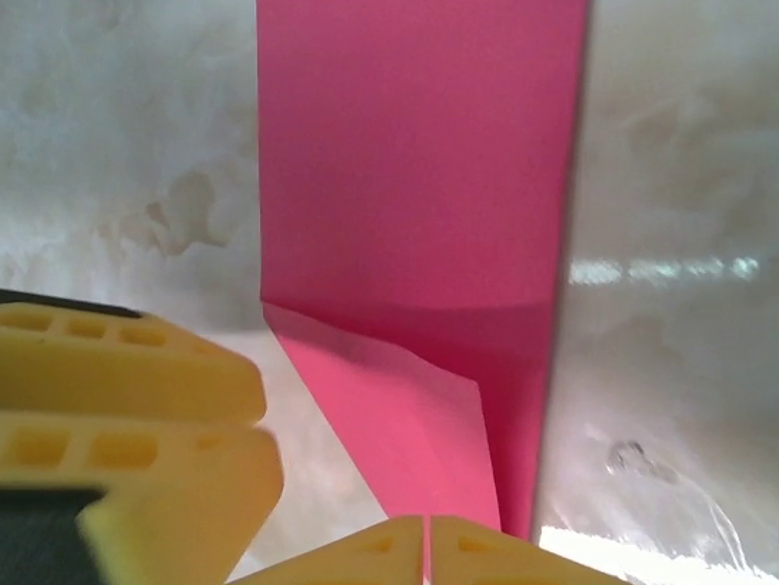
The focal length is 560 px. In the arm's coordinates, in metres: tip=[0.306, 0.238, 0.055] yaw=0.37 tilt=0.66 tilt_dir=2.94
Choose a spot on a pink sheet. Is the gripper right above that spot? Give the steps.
Pink sheet: pixel (419, 100)
Spot straight below the gripper: (538, 459)
Gap right in the image: about -0.030 m
Gap up in the image: about 0.086 m
Image right, in the arm's axes = (cos(yaw), sin(yaw)) = (cos(0.37), sin(0.37)) = (0.932, 0.362)
Image up, in the arm's axes = (-sin(yaw), cos(yaw)) = (-0.362, 0.932)
Move = gap right * image right + gap up * image up = -0.030 * (0.932, 0.362) + 0.086 * (-0.362, 0.932) = (-0.059, 0.069) m
Target = tip + move = (0.306, 0.238) + (-0.059, 0.069) = (0.247, 0.307) m
Distance to move = sqrt((-0.059)^2 + 0.069^2) = 0.091 m
Lined up (within 0.02 m)? 0.091 >= 0.02, so no
